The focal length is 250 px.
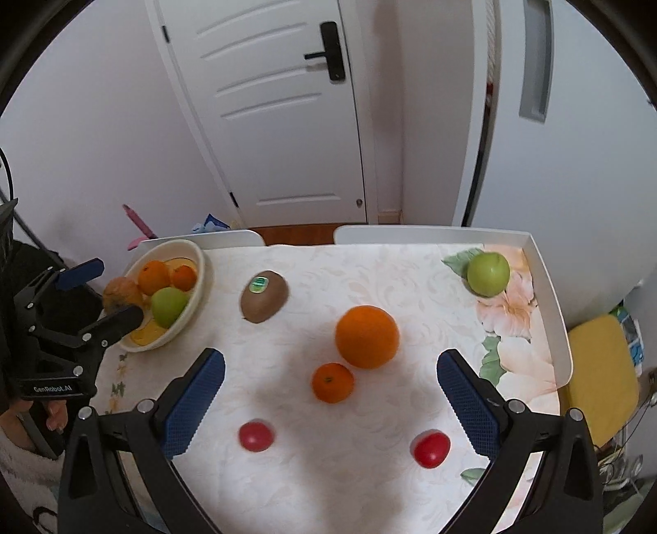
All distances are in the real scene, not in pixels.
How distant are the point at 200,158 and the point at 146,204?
17.31 inches

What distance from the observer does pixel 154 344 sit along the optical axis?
0.246 meters

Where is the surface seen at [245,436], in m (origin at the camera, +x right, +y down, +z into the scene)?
(-0.075, 0.140, 0.186)

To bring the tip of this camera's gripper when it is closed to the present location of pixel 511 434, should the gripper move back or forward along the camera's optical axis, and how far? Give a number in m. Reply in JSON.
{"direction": "back", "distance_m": 0.080}

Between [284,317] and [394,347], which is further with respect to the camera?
[284,317]

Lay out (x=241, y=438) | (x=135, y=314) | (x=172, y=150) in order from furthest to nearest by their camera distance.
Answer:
(x=172, y=150) → (x=241, y=438) → (x=135, y=314)

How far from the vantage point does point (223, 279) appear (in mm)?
331

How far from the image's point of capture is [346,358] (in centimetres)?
21.7

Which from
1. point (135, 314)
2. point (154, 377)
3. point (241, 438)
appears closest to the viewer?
point (135, 314)

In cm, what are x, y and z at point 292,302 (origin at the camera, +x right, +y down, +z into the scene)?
(-4.2, 2.6, 29.2)

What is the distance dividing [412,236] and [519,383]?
0.215 metres

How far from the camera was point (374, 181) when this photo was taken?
3.789 ft

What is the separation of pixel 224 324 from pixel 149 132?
0.993 meters

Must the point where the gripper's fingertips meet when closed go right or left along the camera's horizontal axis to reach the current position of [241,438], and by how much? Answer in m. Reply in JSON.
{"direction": "left", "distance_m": 0.081}

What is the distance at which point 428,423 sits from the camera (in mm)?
191

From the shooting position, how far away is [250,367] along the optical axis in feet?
0.826

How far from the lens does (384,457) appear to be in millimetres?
180

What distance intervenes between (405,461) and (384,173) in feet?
3.849

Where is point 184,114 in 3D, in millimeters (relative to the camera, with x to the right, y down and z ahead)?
(-698, -800, 864)

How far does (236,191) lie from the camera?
1.292 meters

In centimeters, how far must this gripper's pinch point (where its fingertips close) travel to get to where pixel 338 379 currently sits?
9.2

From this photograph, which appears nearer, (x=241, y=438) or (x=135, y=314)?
(x=135, y=314)

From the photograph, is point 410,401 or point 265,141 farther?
point 265,141

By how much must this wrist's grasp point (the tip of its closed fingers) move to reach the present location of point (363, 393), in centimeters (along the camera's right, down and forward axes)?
(3.1, 7.0, 9.1)

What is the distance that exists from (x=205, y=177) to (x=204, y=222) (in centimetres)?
24.3

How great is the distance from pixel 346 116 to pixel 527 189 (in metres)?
0.864

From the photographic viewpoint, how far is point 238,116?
914 mm
